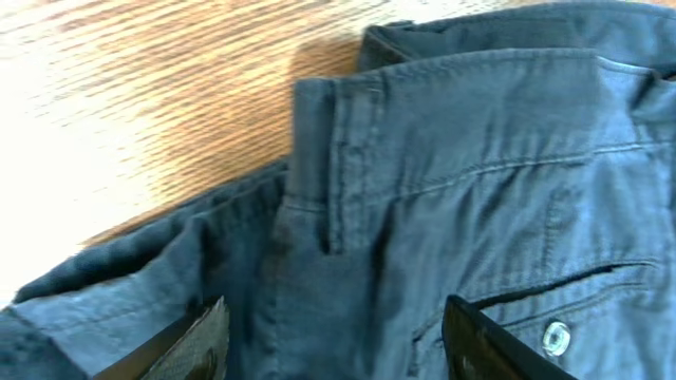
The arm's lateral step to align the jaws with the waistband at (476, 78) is 4.3 centimetres right.
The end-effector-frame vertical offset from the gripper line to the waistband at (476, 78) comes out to 5.7 centimetres up.
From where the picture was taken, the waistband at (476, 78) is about 10.4 centimetres away.
